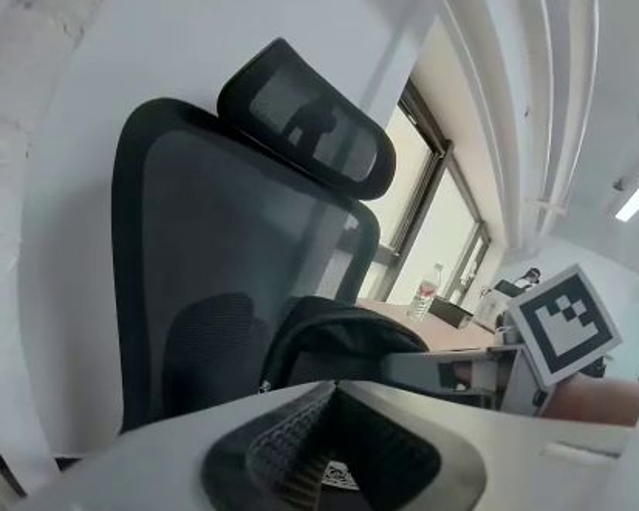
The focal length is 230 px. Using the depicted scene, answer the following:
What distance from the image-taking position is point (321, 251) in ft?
1.523

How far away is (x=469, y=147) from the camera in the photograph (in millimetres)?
1346

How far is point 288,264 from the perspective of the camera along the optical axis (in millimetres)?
412

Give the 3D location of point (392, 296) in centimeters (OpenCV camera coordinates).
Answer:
(57.1, 32.1, 176.2)

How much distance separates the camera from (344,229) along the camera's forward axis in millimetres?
499

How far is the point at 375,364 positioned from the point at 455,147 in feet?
5.819

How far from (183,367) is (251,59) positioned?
42.7 cm

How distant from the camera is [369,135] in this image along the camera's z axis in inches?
17.57

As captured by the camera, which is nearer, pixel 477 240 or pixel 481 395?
pixel 481 395

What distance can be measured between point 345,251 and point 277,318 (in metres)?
0.208

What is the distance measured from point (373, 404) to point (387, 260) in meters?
1.486

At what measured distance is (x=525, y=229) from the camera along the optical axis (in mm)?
2726

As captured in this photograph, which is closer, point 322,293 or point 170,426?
point 170,426

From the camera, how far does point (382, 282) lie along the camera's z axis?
156.9 centimetres

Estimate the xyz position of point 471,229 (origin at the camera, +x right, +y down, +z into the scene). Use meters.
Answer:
(1.927, -0.347, 2.646)

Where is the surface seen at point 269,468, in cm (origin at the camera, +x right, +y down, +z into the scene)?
(-1.8, 7.0, 6.0)

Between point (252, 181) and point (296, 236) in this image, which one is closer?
point (252, 181)

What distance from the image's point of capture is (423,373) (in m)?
0.171

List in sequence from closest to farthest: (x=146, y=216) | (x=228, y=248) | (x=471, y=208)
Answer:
(x=146, y=216) < (x=228, y=248) < (x=471, y=208)

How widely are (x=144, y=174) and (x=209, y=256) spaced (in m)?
0.138

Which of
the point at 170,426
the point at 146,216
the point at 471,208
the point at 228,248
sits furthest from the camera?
the point at 471,208

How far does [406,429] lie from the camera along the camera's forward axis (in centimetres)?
6.1

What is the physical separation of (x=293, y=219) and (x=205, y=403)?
343mm
